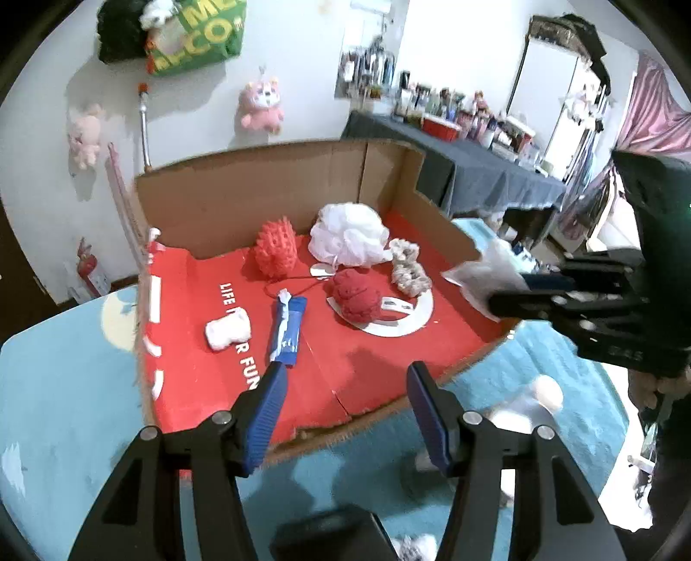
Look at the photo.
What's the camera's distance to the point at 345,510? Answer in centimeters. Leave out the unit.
16.1

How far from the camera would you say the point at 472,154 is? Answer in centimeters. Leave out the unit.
80.6

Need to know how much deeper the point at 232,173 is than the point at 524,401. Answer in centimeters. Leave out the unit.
13.7

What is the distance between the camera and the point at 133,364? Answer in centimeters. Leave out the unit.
20.5

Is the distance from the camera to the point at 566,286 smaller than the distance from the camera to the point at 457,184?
Yes.

